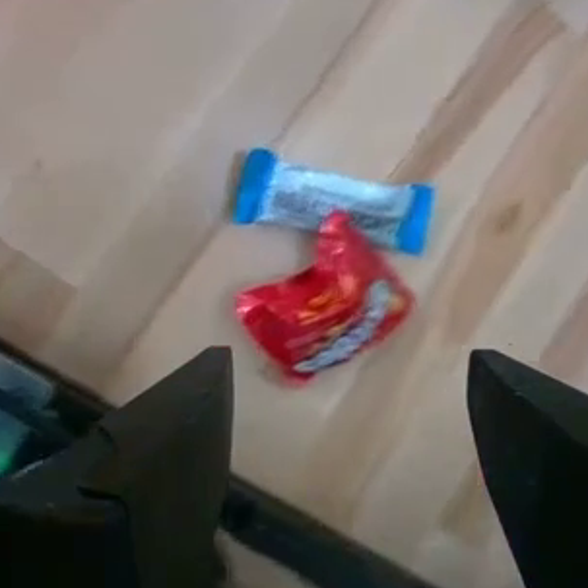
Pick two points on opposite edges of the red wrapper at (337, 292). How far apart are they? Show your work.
Real size ≈ 6.7 cm
Endpoints: (267, 354), (379, 257)
Apparent size = √((379 − 267)² + (354 − 257)²) = 148 px
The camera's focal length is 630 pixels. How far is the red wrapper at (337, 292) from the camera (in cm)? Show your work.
Distance = focal length × real size / apparent size = 630 × 6.7 / 148 = 28.5 cm
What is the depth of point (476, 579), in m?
0.348
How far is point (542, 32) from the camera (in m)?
0.316
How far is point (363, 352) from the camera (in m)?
0.308
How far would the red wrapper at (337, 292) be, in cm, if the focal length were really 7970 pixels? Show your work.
Distance = focal length × real size / apparent size = 7970 × 6.7 / 148 = 360.8 cm
